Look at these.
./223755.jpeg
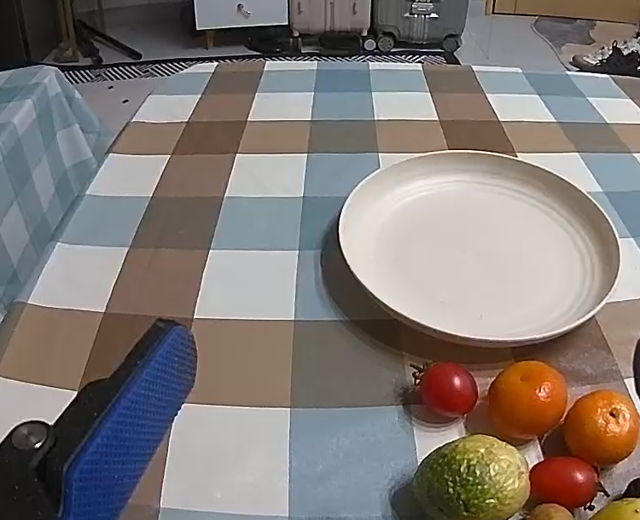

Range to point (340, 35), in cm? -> about 193.7 cm
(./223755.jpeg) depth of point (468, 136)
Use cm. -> about 53.8 cm
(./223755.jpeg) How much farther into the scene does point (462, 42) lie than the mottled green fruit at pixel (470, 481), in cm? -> about 181.2 cm
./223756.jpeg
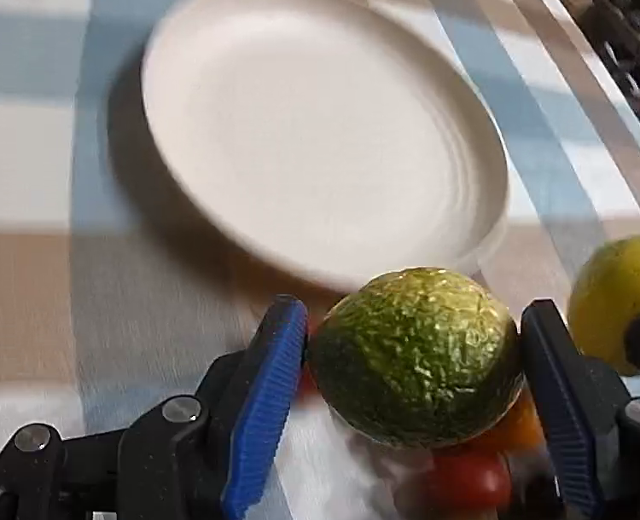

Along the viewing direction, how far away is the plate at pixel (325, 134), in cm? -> about 29.4 cm
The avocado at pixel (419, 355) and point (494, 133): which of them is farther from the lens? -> point (494, 133)
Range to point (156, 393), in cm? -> about 20.0 cm
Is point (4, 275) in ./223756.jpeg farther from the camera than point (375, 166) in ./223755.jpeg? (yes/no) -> no
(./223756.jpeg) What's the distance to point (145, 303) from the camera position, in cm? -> about 21.5 cm
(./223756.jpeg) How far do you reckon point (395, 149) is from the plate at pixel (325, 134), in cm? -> about 4.5 cm
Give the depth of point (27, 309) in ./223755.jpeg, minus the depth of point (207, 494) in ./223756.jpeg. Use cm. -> 30.3 cm
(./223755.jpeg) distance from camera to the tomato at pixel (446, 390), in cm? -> about 29.1 cm
